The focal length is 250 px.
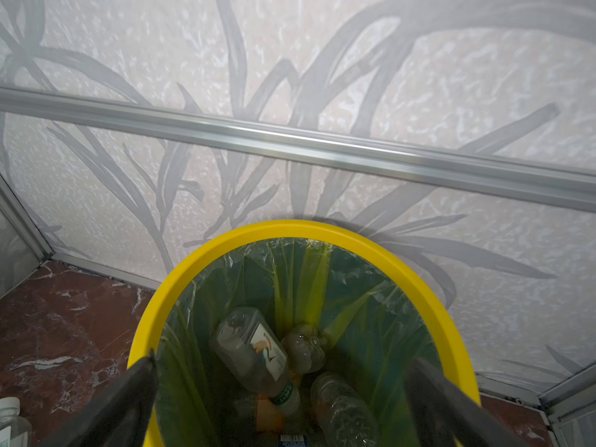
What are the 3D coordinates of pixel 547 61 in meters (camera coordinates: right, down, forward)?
(0.228, -0.139, 0.252)

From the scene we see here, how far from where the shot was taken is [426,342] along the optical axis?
0.244m

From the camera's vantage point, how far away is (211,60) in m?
0.307

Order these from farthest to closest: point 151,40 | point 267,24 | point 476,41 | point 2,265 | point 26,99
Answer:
point 2,265 → point 26,99 → point 151,40 → point 267,24 → point 476,41

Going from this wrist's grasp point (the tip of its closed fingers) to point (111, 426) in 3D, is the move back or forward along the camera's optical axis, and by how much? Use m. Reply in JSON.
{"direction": "back", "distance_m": 0.028}

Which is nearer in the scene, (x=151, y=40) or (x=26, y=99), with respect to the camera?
(x=151, y=40)

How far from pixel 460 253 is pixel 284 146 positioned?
0.973ft

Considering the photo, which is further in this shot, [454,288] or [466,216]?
[454,288]

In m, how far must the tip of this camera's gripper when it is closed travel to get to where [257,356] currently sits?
0.218

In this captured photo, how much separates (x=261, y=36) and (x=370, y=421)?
0.432 meters

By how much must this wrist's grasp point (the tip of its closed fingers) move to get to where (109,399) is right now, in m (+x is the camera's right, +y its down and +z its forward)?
(-0.044, -0.004, -0.027)

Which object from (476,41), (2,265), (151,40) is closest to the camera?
(476,41)

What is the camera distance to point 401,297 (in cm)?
27.9

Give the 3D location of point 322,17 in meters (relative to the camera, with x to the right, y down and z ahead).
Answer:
(0.024, -0.199, 0.264)

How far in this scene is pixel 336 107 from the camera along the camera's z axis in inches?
12.16

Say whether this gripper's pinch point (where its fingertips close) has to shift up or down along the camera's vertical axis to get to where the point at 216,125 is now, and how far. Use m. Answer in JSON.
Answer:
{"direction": "up", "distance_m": 0.170}

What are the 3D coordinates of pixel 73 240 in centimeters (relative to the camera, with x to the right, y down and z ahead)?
(-57.9, 4.2, 60.2)

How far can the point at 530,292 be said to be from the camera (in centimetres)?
40.3

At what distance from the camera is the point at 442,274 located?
42.0cm

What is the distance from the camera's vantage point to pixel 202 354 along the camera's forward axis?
275mm

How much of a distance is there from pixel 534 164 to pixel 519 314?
255 millimetres

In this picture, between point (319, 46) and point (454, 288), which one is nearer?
point (319, 46)

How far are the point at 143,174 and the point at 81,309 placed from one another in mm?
341

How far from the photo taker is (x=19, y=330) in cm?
47.0

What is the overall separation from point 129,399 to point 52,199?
68.8 centimetres

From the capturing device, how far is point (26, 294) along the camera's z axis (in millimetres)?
530
